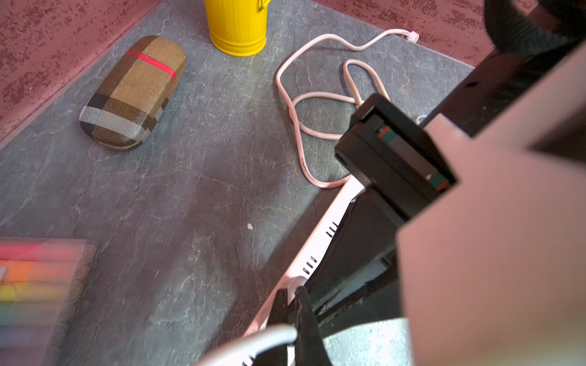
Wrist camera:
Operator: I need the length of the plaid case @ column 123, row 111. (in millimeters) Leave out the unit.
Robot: 156
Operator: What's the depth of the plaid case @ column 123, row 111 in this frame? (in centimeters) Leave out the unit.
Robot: 22.7
